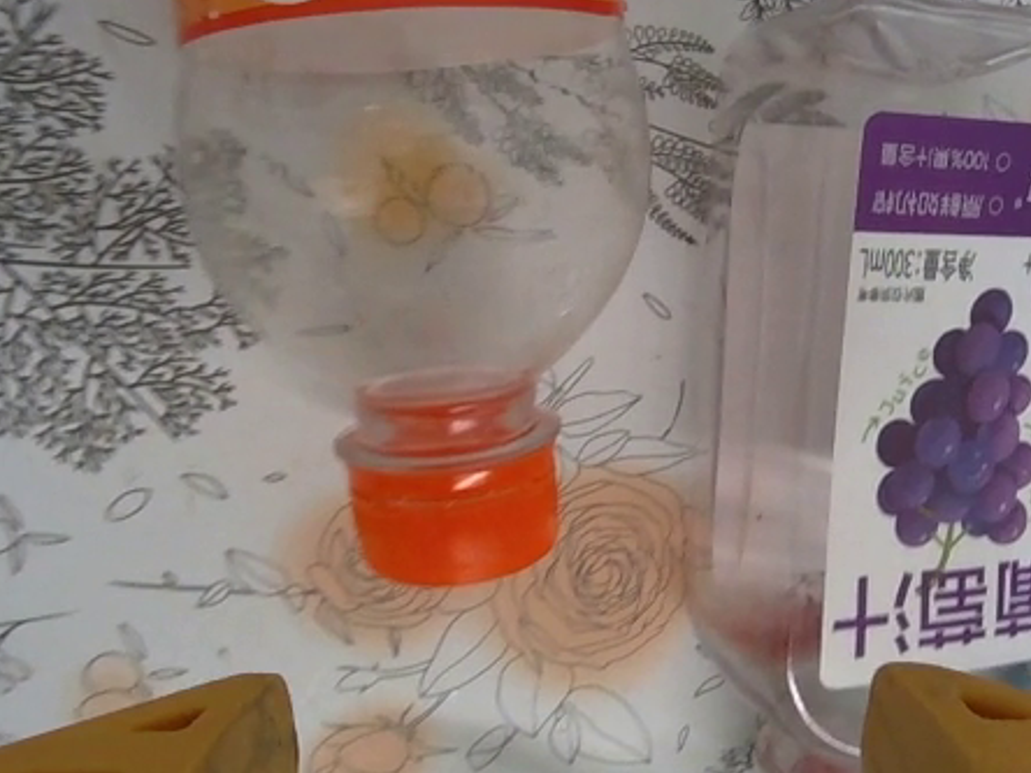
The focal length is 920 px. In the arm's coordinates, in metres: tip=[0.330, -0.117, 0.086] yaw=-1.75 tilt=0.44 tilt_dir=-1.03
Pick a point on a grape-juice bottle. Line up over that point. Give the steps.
Grape-juice bottle: at (920, 398)
Spot straight below the gripper: (493, 589)
Error right in the image ≈ 0.071 m
Error up in the image ≈ 0.021 m
Image right, in the arm's axes = (cos(yaw), sin(yaw)) = (cos(-1.75), sin(-1.75)) = (-0.178, -0.984)
Image up, in the arm's axes = (-sin(yaw), cos(yaw)) = (0.984, -0.178)
Move = error right * image right + error up * image up = 0.071 * (-0.178, -0.984) + 0.021 * (0.984, -0.178) = (0.008, -0.074) m
Target = tip + move = (0.330, -0.117) + (0.008, -0.074) = (0.338, -0.191) m
Length of the move = sqrt(0.008^2 + (-0.074)^2) = 0.074 m
Lined up before the move (within 0.02 m)? 0.074 >= 0.02, so no
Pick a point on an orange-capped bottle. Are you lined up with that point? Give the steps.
Orange-capped bottle: at (409, 212)
Spot straight below the gripper: (493, 589)
Error right in the image ≈ -0.010 m
Error up in the image ≈ 0.052 m
Image right, in the arm's axes = (cos(yaw), sin(yaw)) = (cos(-1.75), sin(-1.75)) = (-0.178, -0.984)
Image up, in the arm's axes = (-sin(yaw), cos(yaw)) = (0.984, -0.178)
Move = error right * image right + error up * image up = -0.010 * (-0.178, -0.984) + 0.052 * (0.984, -0.178) = (0.053, 0.001) m
Target = tip + move = (0.330, -0.117) + (0.053, 0.001) = (0.383, -0.116) m
Length of the move = sqrt(0.053^2 + 0.001^2) = 0.053 m
Lined up (within 0.02 m)? 0.053 >= 0.02, so no
